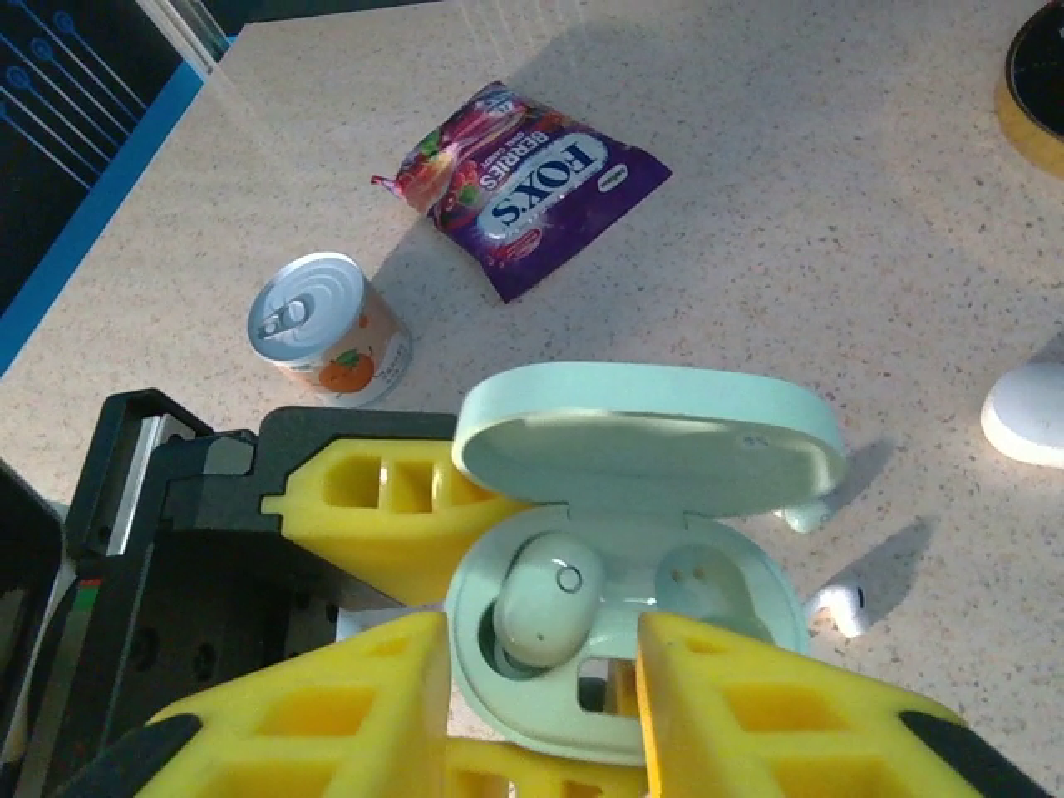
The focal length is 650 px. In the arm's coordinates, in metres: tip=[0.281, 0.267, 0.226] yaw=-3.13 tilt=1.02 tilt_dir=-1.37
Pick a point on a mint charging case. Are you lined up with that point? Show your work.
Mint charging case: pixel (619, 665)
Going straight down, the gripper lands at: (555, 654)
Gap right in the image ≈ 0.009 m
Gap up in the image ≈ -0.001 m
Image right, in the arm's axes = (cos(yaw), sin(yaw)) = (cos(-3.13), sin(-3.13)) = (-1.000, -0.012)
Image up, in the arm's axes = (-sin(yaw), cos(yaw)) = (0.012, -1.000)
Move = gap right × image right + gap up × image up = 0.009 × (-1.000, -0.012) + (-0.001) × (0.012, -1.000) = (-0.009, 0.001) m
Target = tip + move = (0.281, 0.267) + (-0.009, 0.001) = (0.272, 0.268) m
Length of the move = √((-0.009)² + 0.001²) = 0.009 m
Lined up (within 0.02 m)? 0.009 < 0.02, so yes
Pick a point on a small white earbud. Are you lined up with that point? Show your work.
Small white earbud: pixel (840, 607)
Going straight down, the gripper lands at: (555, 654)
Gap right in the image ≈ 0.067 m
Gap up in the image ≈ 0.045 m
Image right, in the arm's axes = (cos(yaw), sin(yaw)) = (cos(-3.13), sin(-3.13)) = (-1.000, -0.012)
Image up, in the arm's axes = (-sin(yaw), cos(yaw)) = (0.012, -1.000)
Move = gap right × image right + gap up × image up = 0.067 × (-1.000, -0.012) + 0.045 × (0.012, -1.000) = (-0.066, -0.046) m
Target = tip + move = (0.281, 0.267) + (-0.066, -0.046) = (0.215, 0.221) m
Length of the move = √((-0.066)² + (-0.046)²) = 0.080 m
Lined up (within 0.02 m)? 0.080 ≥ 0.02, so no
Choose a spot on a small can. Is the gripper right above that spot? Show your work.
Small can: pixel (325, 325)
Going straight down, the gripper lands at: (555, 654)
Gap right in the image ≈ -0.167 m
Gap up in the image ≈ 0.202 m
Image right, in the arm's axes = (cos(yaw), sin(yaw)) = (cos(-3.13), sin(-3.13)) = (-1.000, -0.012)
Image up, in the arm's axes = (-sin(yaw), cos(yaw)) = (0.012, -1.000)
Move = gap right × image right + gap up × image up = -0.167 × (-1.000, -0.012) + 0.202 × (0.012, -1.000) = (0.169, -0.200) m
Target = tip + move = (0.281, 0.267) + (0.169, -0.200) = (0.450, 0.067) m
Length of the move = √(0.169² + (-0.200)²) = 0.262 m
Lined up (within 0.02 m)? 0.262 ≥ 0.02, so no
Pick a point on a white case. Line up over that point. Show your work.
White case: pixel (1033, 411)
Going straight down, the gripper lands at: (555, 654)
Gap right in the image ≈ 0.154 m
Gap up in the image ≈ 0.114 m
Image right, in the arm's axes = (cos(yaw), sin(yaw)) = (cos(-3.13), sin(-3.13)) = (-1.000, -0.012)
Image up, in the arm's axes = (-sin(yaw), cos(yaw)) = (0.012, -1.000)
Move = gap right × image right + gap up × image up = 0.154 × (-1.000, -0.012) + 0.114 × (0.012, -1.000) = (-0.153, -0.116) m
Target = tip + move = (0.281, 0.267) + (-0.153, -0.116) = (0.128, 0.151) m
Length of the move = √((-0.153)² + (-0.116)²) = 0.192 m
Lined up before the move (within 0.02 m)? 0.192 ≥ 0.02, so no
